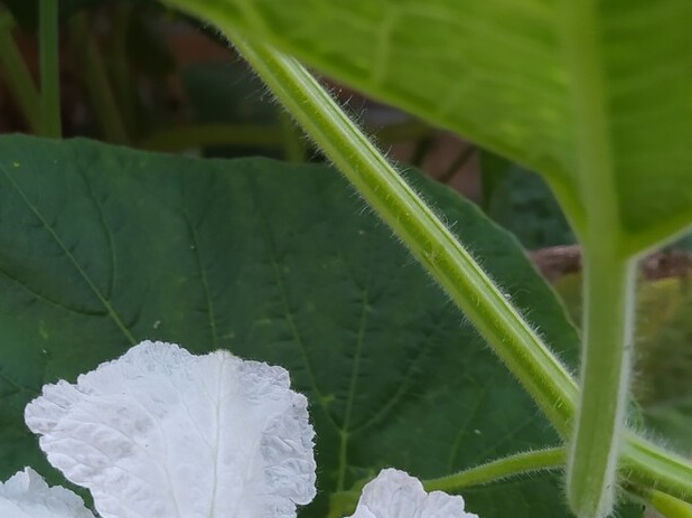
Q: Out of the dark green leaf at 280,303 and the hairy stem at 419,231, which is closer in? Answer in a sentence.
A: Comparing the dark green leaf at 280,303 and the hairy stem at 419,231, the smaller distance from the camera belongs to the hairy stem.
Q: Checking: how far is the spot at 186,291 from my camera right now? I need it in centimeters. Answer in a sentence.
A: Seen from the camera, the spot at 186,291 lies at a depth of 28.9 centimeters.
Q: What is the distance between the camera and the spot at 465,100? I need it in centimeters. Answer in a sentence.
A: From the viewpoint of this photo, the spot at 465,100 is 16.3 centimeters away.
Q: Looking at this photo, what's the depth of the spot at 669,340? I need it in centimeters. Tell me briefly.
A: The spot at 669,340 sits 35.4 centimeters from the camera.
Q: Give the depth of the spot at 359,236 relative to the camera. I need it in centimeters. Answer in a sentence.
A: Measured from the camera, the spot at 359,236 is 29.6 centimeters away.
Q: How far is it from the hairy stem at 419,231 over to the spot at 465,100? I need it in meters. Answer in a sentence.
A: Taking depth into account, the hairy stem at 419,231 and the spot at 465,100 are 0.079 meters apart.
